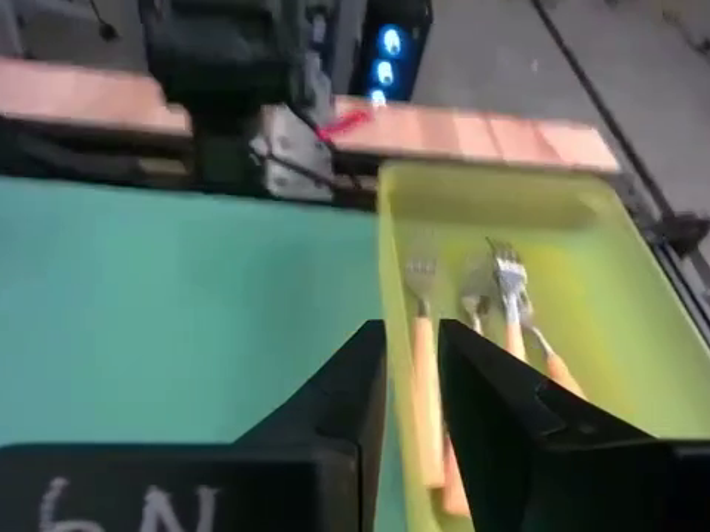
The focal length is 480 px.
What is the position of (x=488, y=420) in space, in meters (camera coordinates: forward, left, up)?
(0.077, -0.022, -0.025)

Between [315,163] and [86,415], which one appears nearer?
[86,415]

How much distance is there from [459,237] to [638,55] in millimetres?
3415

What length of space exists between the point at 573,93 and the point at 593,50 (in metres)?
0.73

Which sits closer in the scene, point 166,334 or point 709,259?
point 166,334

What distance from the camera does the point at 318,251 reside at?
369 millimetres

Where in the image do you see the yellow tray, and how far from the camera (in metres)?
(601, 319), 0.349 metres

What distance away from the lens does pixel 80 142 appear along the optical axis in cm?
40.7

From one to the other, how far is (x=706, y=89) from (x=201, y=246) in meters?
3.47

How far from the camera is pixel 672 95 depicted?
2.68 m

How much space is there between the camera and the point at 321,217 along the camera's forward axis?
39.3cm

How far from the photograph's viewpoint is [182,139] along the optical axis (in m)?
0.42

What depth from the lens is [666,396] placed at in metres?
0.28

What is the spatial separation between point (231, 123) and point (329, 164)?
0.324 feet

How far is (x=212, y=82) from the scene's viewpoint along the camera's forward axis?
30.6 centimetres

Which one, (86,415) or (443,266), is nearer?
(86,415)

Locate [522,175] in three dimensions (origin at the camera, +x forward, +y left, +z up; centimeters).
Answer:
(37.3, -13.2, 7.2)

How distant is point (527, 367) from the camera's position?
8.2cm
